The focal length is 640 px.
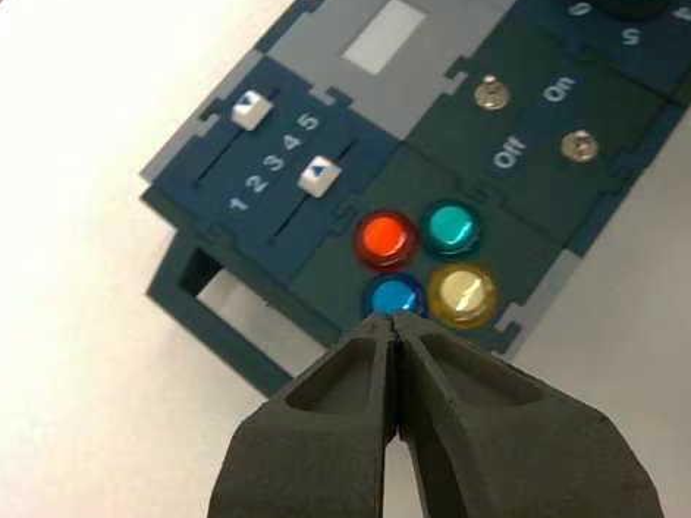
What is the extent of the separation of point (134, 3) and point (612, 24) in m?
0.357

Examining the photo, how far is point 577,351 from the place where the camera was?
14.87 inches

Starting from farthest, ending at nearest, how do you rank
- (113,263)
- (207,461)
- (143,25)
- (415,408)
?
(143,25) > (113,263) > (207,461) > (415,408)

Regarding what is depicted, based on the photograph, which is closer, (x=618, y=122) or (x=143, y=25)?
(x=618, y=122)

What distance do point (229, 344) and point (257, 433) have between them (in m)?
0.246

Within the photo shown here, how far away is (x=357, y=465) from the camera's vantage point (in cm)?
7.6

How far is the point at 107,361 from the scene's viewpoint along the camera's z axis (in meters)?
0.412

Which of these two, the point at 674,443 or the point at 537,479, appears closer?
the point at 537,479

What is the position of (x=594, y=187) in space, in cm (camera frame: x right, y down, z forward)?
(12.5, -3.6, 31.5)

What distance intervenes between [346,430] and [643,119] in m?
0.298

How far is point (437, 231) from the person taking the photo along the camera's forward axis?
1.016 ft

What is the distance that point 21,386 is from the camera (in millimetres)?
415

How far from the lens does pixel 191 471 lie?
1.266 ft

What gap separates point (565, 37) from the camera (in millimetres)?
341

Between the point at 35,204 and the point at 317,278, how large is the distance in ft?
0.823

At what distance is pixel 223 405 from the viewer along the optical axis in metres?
0.395

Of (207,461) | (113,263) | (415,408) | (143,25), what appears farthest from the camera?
(143,25)

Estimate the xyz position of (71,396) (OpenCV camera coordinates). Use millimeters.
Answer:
(-175, 88, 409)

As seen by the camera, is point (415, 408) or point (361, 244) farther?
point (361, 244)

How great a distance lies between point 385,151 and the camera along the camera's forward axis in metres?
0.335

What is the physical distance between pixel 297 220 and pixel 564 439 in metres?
0.259

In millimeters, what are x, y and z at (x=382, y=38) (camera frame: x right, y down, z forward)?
(21, -125, 356)
